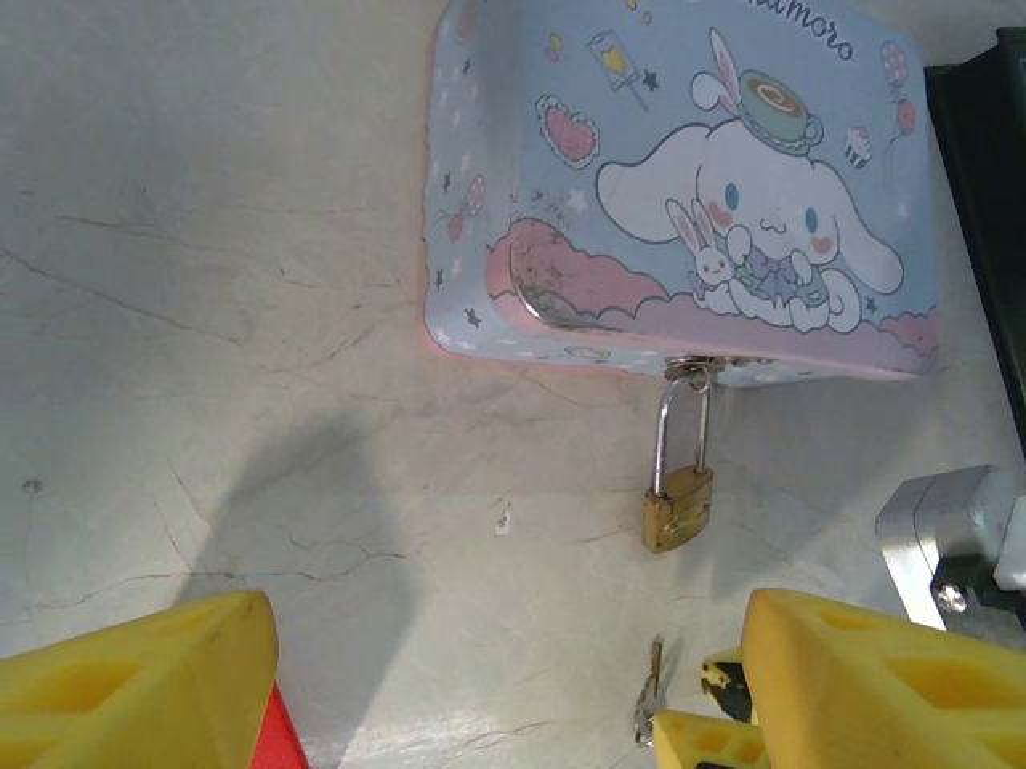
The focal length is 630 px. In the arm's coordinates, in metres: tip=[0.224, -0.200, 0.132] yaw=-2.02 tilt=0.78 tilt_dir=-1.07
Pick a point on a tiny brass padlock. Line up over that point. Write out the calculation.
Tiny brass padlock: pixel (678, 510)
Spot straight below the gripper: (321, 555)
Error right in the image ~ 0.124 m
Error up in the image ~ 0.010 m
Image right, in the arm's axes = (cos(yaw), sin(yaw)) = (cos(-2.02), sin(-2.02)) = (-0.434, -0.901)
Image up, in the arm's axes = (-sin(yaw), cos(yaw)) = (0.901, -0.434)
Move = error right * image right + error up * image up = 0.124 * (-0.434, -0.901) + 0.010 * (0.901, -0.434) = (-0.045, -0.116) m
Target = tip + move = (0.224, -0.200) + (-0.045, -0.116) = (0.179, -0.316) m
Distance to move = sqrt((-0.045)**2 + (-0.116)**2) = 0.124 m
Lined up to begin with (within 0.02 m)? 0.124 >= 0.02, so no
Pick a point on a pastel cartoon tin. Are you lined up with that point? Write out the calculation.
Pastel cartoon tin: pixel (674, 177)
Spot straight below the gripper: (321, 555)
Error right in the image ~ 0.073 m
Error up in the image ~ 0.103 m
Image right, in the arm's axes = (cos(yaw), sin(yaw)) = (cos(-2.02), sin(-2.02)) = (-0.434, -0.901)
Image up, in the arm's axes = (-sin(yaw), cos(yaw)) = (0.901, -0.434)
Move = error right * image right + error up * image up = 0.073 * (-0.434, -0.901) + 0.103 * (0.901, -0.434) = (0.061, -0.110) m
Target = tip + move = (0.224, -0.200) + (0.061, -0.110) = (0.285, -0.310) m
Distance to move = sqrt(0.061**2 + (-0.110)**2) = 0.126 m
Lined up (within 0.02 m)? 0.126 >= 0.02, so no
